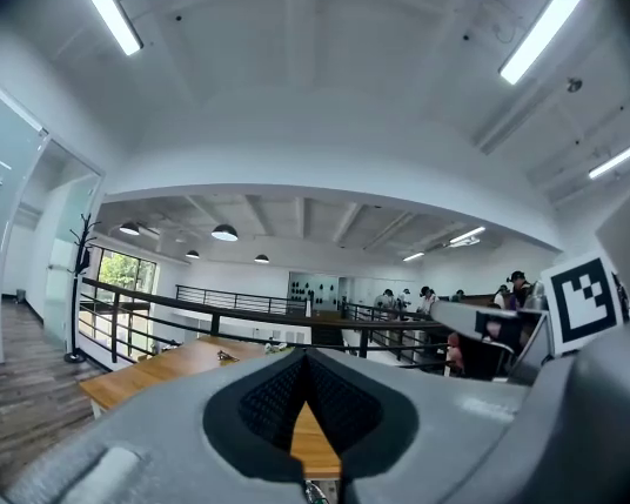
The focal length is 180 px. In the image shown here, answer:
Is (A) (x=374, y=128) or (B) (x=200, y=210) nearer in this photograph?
(A) (x=374, y=128)

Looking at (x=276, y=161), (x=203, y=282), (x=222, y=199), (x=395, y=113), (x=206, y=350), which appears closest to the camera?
(x=206, y=350)

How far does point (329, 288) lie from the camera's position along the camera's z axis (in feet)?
27.60

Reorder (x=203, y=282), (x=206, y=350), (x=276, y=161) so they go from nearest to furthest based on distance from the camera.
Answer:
1. (x=206, y=350)
2. (x=276, y=161)
3. (x=203, y=282)

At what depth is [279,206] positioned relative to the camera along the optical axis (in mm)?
5642

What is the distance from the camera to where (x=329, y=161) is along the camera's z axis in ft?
6.06

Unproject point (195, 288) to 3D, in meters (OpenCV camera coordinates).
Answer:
(-5.770, 1.726, 7.481)

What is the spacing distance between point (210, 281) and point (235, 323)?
235.5 cm

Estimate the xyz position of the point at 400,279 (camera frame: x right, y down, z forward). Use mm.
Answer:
(4089, 1266, 8031)

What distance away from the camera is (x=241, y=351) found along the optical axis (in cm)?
102.7

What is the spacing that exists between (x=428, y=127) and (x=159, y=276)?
33.446 feet

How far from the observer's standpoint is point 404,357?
9.407ft

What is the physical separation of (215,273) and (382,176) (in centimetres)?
830.5

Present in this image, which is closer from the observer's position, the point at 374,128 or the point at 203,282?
the point at 374,128

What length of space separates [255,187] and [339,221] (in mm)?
4939

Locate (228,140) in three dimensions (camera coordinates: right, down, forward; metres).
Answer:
(-1.049, -1.397, 1.873)

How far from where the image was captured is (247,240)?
26.164 ft

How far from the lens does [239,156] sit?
1812 millimetres

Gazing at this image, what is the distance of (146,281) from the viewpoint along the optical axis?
593.7 centimetres

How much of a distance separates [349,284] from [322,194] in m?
7.06

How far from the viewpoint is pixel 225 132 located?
6.261 feet

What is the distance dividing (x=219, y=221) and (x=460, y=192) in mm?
6963

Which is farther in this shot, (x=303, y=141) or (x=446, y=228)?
(x=446, y=228)
